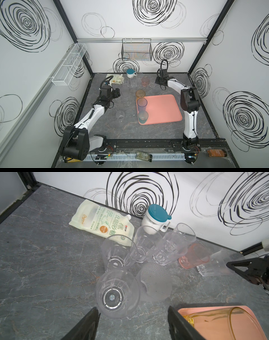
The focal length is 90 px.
If the end effector travels 600 mm straight along where it's pointed, does it stop short of the pink tumbler located at column 193, row 257?
no
Tell me whether the pink tumbler located at column 193, row 257 is left or right of the end effector. Reply in plain English.
Right.
